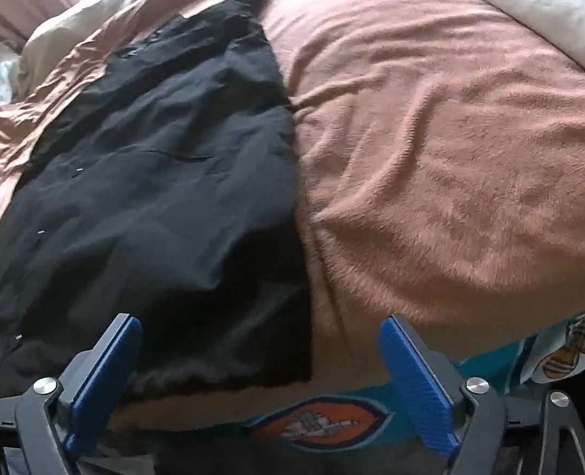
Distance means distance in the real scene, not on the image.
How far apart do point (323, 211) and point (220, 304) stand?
7.5cm

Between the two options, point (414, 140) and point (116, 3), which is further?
point (116, 3)

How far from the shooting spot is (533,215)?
0.137 meters

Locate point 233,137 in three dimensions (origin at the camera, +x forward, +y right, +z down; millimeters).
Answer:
(246, -44, -75)

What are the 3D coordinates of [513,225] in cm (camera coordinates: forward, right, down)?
(14.1, 10.9, -0.5)

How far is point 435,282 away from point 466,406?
89mm

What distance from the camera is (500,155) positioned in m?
0.157

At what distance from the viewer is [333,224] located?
179 mm

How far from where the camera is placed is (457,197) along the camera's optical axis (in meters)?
0.160

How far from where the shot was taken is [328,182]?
0.196 m

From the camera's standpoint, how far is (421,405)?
0.080m

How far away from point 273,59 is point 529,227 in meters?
0.262

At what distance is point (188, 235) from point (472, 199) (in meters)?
0.163

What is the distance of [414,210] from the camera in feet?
0.543

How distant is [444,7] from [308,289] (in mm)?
282

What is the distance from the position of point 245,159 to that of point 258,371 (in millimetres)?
136

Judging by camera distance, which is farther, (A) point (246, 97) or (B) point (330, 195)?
(A) point (246, 97)

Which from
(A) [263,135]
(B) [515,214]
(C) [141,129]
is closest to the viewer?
(B) [515,214]

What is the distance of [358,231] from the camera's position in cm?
17.2

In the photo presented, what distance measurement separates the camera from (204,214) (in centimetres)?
20.6

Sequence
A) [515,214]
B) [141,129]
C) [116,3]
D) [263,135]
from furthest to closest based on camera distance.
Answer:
[116,3] → [141,129] → [263,135] → [515,214]

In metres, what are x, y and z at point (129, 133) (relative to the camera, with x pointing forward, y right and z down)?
(0.325, -0.176, -0.113)

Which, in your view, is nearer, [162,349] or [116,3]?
[162,349]
